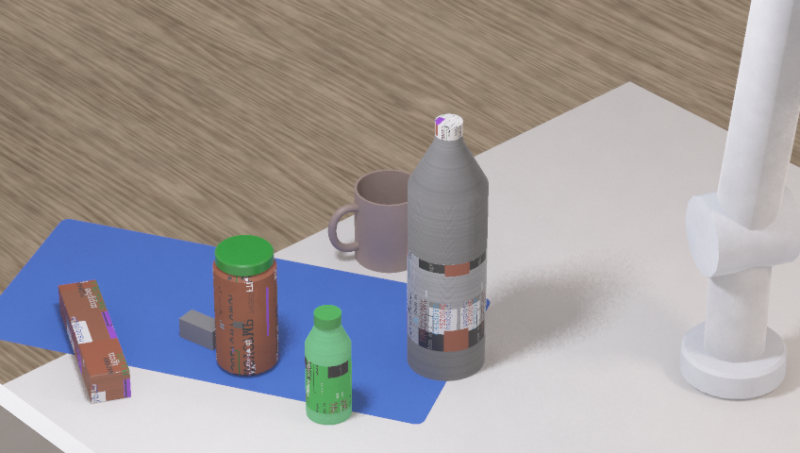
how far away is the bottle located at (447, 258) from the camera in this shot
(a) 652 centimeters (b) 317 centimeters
(b)
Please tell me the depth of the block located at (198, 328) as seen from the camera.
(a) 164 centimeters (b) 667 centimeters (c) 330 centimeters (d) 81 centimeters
(c)
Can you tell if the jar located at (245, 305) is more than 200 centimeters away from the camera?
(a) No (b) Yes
(b)
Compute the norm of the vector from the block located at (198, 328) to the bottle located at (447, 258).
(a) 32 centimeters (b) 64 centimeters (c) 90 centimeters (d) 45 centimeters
(a)
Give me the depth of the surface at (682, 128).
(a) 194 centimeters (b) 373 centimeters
(b)
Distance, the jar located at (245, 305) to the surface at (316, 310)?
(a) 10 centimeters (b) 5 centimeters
(a)
